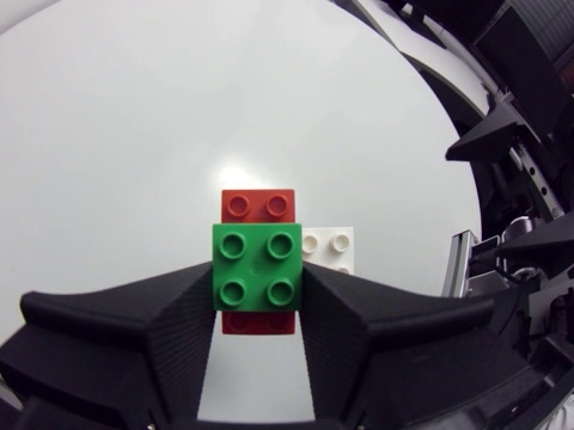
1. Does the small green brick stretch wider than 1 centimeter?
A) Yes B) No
A)
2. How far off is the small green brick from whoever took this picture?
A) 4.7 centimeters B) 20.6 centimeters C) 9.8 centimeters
C)
